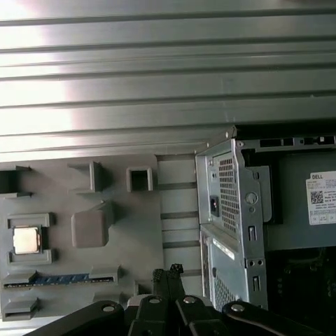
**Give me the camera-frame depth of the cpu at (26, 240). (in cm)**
~35.4 centimeters

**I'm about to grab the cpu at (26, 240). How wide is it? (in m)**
~0.036 meters

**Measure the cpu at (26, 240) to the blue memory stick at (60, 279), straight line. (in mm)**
~66 millimeters

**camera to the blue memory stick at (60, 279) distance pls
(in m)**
~0.354 meters

